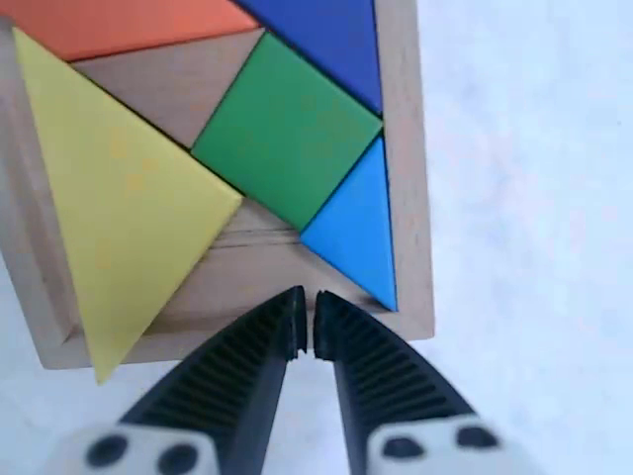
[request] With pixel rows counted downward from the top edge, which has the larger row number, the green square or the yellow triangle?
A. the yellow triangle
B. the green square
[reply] A
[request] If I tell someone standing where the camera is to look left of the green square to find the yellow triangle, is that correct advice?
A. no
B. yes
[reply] B
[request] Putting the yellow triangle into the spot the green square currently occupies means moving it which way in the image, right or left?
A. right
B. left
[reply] A
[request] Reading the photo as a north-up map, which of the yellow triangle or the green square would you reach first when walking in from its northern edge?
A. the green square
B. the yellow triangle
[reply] A
